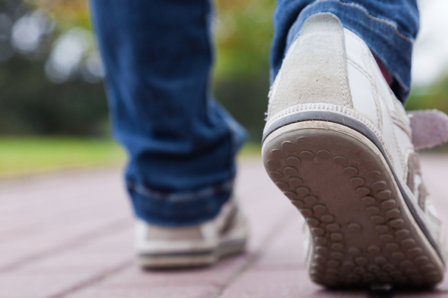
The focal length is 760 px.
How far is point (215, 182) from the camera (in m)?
0.799
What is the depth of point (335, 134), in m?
0.502
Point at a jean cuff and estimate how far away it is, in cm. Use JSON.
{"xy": [371, 34], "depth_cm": 57.1}
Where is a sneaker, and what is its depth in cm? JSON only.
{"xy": [350, 164], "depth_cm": 51.3}
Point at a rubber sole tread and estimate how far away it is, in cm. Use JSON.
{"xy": [348, 209], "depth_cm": 54.8}
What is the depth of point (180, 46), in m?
0.772
